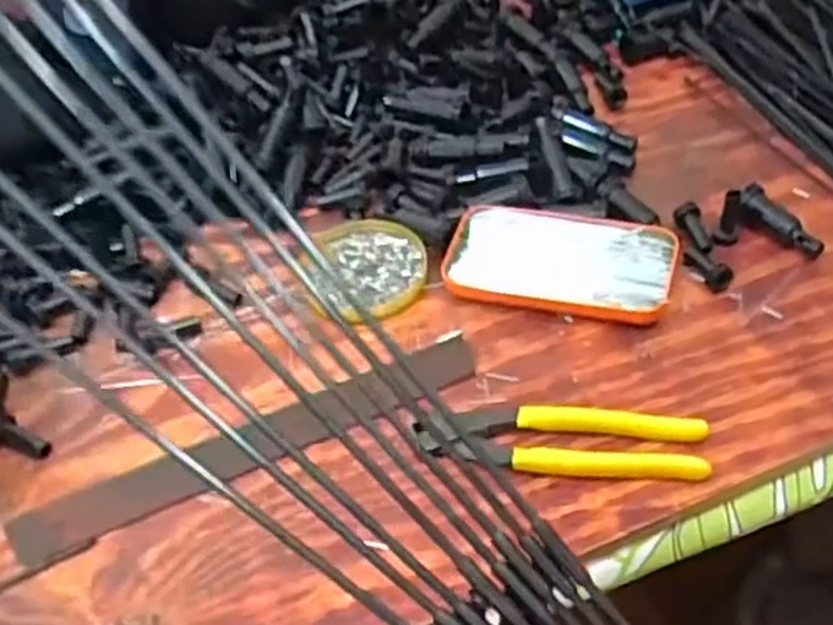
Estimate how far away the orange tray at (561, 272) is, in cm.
56.3
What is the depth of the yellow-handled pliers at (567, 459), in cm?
48.8
